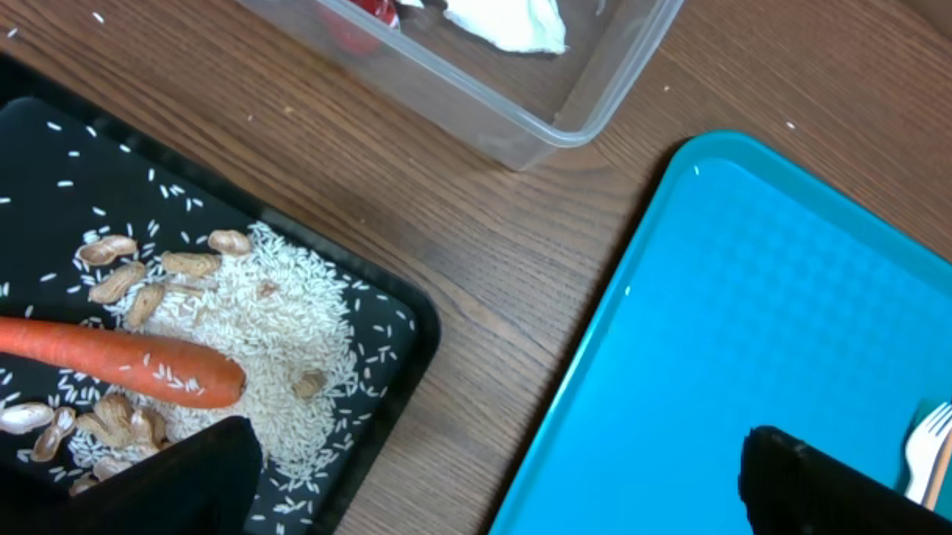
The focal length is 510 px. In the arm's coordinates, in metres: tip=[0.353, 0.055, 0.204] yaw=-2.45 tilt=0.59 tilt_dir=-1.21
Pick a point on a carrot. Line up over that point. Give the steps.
Carrot: at (127, 359)
Spot straight below the gripper: (424, 355)
Error right in the image ≈ -0.148 m
Error up in the image ≈ 0.000 m
Image right, in the arm's axes = (cos(yaw), sin(yaw)) = (cos(-2.45), sin(-2.45)) = (-0.770, -0.638)
Image up, in the arm's axes = (-sin(yaw), cos(yaw)) = (0.638, -0.770)
Move = error right · image right + error up · image up = -0.148 · (-0.770, -0.638) + 0.000 · (0.638, -0.770) = (0.114, 0.094) m
Target = tip + move = (0.353, 0.055) + (0.114, 0.094) = (0.467, 0.149) m
Length of the move = √(0.114² + 0.094²) = 0.148 m
Lined up before moving (within 0.02 m)? 0.148 ≥ 0.02, so no
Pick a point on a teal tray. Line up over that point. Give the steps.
Teal tray: at (787, 319)
Spot straight below the gripper: (424, 355)
Error right in the image ≈ 0.249 m
Error up in the image ≈ 0.023 m
Image right, in the arm's axes = (cos(yaw), sin(yaw)) = (cos(-2.45), sin(-2.45)) = (-0.770, -0.638)
Image up, in the arm's axes = (-sin(yaw), cos(yaw)) = (0.638, -0.770)
Move = error right · image right + error up · image up = 0.249 · (-0.770, -0.638) + 0.023 · (0.638, -0.770) = (-0.177, -0.177) m
Target = tip + move = (0.353, 0.055) + (-0.177, -0.177) = (0.176, -0.122) m
Length of the move = √((-0.177)² + (-0.177)²) = 0.250 m
Lined up before moving (within 0.02 m)? 0.250 ≥ 0.02, so no
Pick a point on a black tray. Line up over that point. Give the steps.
Black tray: at (47, 216)
Spot straight below the gripper: (424, 355)
Error right in the image ≈ -0.199 m
Error up in the image ≈ 0.073 m
Image right, in the arm's axes = (cos(yaw), sin(yaw)) = (cos(-2.45), sin(-2.45)) = (-0.770, -0.638)
Image up, in the arm's axes = (-sin(yaw), cos(yaw)) = (0.638, -0.770)
Move = error right · image right + error up · image up = -0.199 · (-0.770, -0.638) + 0.073 · (0.638, -0.770) = (0.200, 0.071) m
Target = tip + move = (0.353, 0.055) + (0.200, 0.071) = (0.553, 0.126) m
Length of the move = √(0.200² + 0.071²) = 0.212 m
Lined up before moving (within 0.02 m)? 0.212 ≥ 0.02, so no
